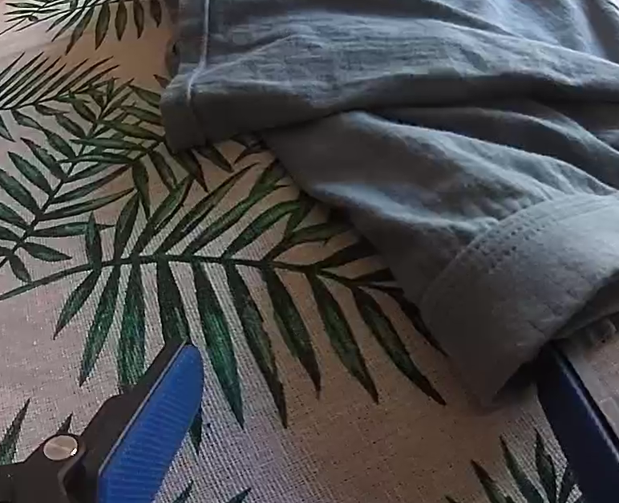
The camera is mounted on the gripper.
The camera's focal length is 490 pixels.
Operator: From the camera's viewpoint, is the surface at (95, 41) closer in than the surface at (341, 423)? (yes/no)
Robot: No.
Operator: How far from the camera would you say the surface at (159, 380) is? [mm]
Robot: 97
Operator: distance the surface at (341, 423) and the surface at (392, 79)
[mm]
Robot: 108
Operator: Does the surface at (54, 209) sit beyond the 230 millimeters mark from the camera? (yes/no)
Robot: No.
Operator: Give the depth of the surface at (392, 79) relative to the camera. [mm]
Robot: 156
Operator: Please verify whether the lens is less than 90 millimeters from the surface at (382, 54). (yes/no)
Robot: No.
